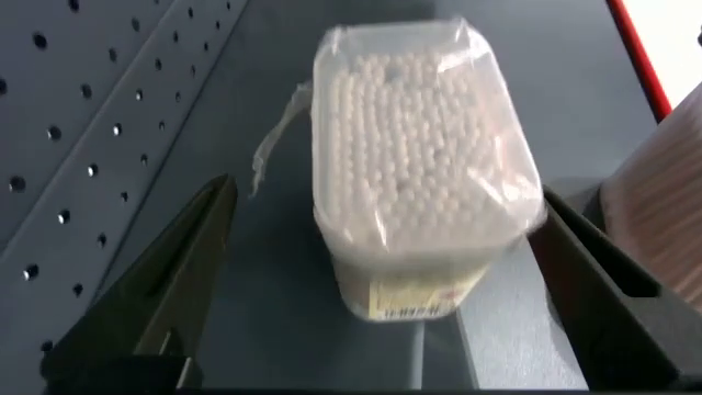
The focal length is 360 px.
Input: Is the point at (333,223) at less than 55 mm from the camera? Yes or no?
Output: No.
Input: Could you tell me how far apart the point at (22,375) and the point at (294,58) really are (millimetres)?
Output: 241 mm.
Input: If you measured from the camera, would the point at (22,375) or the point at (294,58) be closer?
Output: The point at (22,375).
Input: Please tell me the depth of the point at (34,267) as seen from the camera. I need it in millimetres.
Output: 156 mm.
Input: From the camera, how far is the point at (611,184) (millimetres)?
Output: 180 mm.
